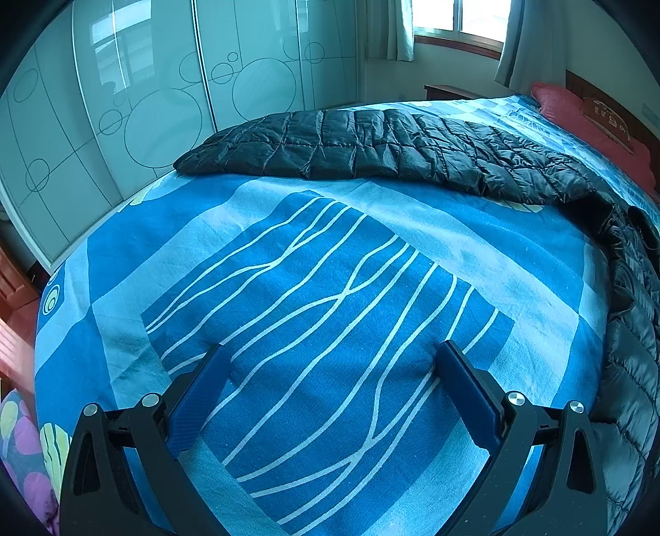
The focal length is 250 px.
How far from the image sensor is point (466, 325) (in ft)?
0.37

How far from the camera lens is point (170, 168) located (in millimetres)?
1304

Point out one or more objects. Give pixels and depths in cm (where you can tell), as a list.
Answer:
- red pillow [566,109]
- mirrored wardrobe [123,103]
- floral cloth [20,445]
- blue patterned bed sheet [313,288]: 12.9 cm

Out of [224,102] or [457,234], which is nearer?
[457,234]

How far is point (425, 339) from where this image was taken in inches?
4.32

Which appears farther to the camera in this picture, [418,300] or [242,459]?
[418,300]

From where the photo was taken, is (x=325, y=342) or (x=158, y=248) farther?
(x=158, y=248)

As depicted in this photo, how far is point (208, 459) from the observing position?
0.248 feet

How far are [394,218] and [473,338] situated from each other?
0.299ft

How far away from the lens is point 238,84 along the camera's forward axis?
4.039 ft

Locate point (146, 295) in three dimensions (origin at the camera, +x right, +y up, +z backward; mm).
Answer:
(-117, -13, -127)

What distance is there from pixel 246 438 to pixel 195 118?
68.94 inches

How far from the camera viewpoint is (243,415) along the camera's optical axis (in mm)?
90

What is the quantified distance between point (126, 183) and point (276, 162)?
161.1cm

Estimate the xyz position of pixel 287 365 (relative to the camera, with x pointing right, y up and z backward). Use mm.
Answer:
(-20, -40, -104)

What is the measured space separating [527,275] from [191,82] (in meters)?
1.75

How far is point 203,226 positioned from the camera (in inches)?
6.31

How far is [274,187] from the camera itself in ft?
0.59
